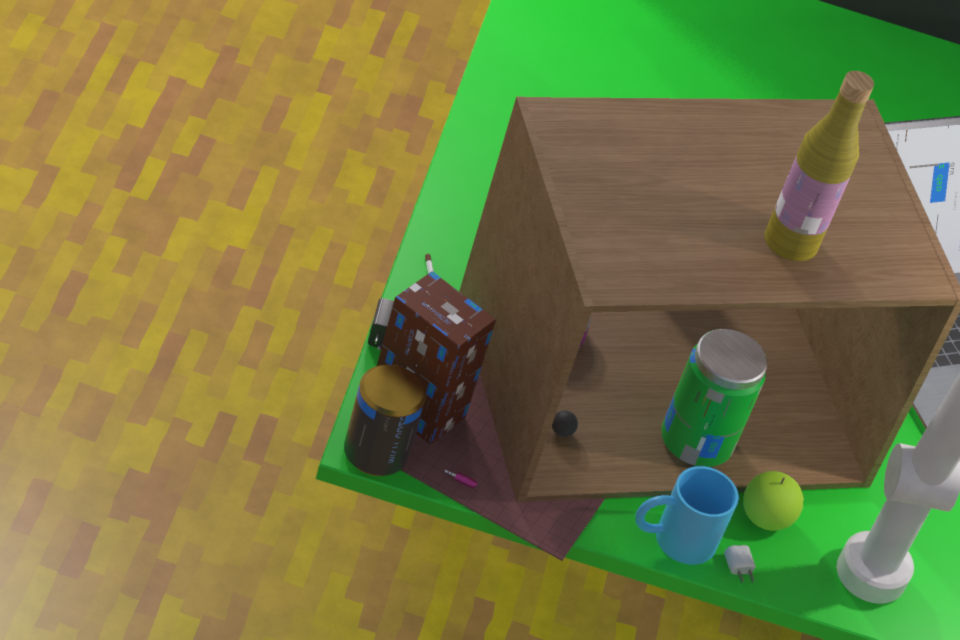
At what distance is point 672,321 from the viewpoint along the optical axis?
2924 mm

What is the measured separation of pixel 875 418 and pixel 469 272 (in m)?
0.500

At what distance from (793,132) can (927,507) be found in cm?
44.7

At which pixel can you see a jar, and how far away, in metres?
[714, 397], 2.683 metres

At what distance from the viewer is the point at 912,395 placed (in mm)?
2701

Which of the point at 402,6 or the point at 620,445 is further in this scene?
the point at 402,6

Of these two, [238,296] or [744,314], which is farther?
[238,296]

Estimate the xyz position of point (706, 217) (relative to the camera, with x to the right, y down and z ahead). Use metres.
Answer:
(0.243, -0.110, 2.593)

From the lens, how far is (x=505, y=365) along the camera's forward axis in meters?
2.719

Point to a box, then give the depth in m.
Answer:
(438, 349), 2.629 m

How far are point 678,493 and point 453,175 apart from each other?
23.61 inches

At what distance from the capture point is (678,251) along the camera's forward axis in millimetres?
2548

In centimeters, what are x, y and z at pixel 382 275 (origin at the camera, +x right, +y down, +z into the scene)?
(-16.9, -7.7, 419.6)

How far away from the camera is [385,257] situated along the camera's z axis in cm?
422.7

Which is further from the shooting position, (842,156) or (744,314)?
(744,314)

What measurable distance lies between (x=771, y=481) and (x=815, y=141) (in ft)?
1.422

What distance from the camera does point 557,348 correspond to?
2.547m

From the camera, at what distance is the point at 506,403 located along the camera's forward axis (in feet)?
8.918

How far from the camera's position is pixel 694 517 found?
263.0 centimetres
